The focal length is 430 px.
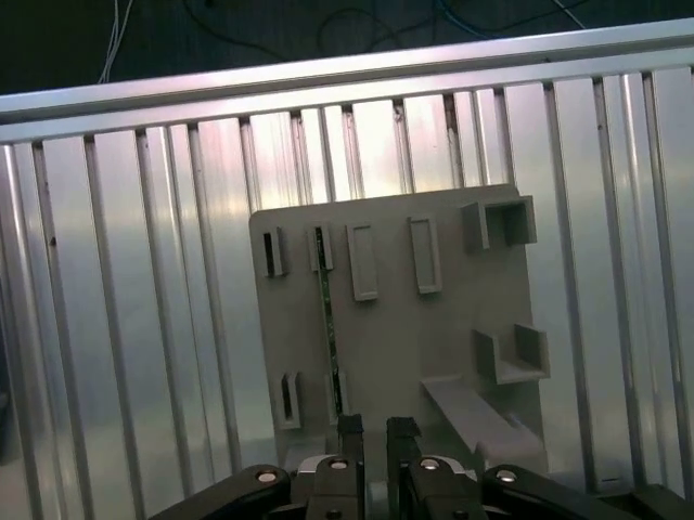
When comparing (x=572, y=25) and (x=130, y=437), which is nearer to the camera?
(x=130, y=437)

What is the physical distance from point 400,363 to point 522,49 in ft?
0.85

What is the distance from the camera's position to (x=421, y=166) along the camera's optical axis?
1.087 feet

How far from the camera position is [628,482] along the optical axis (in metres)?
0.34

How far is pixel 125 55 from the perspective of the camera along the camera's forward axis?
1.13m

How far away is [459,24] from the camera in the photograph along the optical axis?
113.5 cm

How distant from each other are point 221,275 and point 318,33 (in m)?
1.00

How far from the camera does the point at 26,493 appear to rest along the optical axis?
0.33 m

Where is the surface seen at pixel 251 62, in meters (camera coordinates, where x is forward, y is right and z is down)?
(1.121, -0.247, -0.536)

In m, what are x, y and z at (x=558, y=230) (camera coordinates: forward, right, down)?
(0.335, 0.168, -0.028)

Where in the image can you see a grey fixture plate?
(434, 336)

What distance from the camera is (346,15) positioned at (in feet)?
3.67

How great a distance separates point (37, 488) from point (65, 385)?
0.275 feet

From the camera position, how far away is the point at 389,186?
1.086 feet

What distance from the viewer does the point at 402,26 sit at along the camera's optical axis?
1.13 m

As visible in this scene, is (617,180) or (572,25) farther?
(572,25)

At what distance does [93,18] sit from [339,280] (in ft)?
4.09
